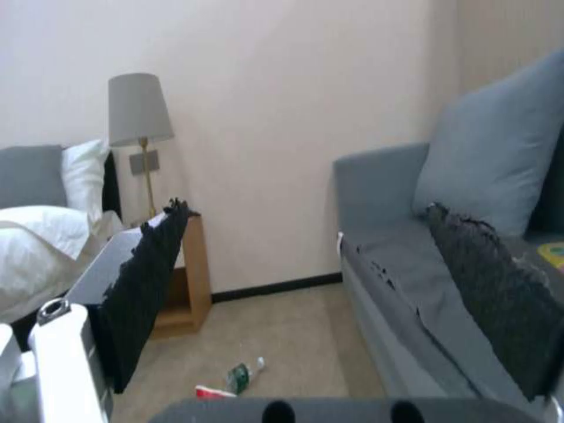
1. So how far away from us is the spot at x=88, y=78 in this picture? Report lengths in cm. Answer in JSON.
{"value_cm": 168.5}
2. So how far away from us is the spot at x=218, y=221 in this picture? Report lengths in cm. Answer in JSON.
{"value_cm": 176.4}
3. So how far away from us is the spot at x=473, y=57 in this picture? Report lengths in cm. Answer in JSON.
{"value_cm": 151.4}
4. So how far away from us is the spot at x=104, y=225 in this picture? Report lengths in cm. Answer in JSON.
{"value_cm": 154.5}
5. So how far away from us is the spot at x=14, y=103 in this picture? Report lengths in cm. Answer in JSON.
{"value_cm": 169.8}
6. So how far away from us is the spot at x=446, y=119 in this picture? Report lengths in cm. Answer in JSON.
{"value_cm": 134.9}
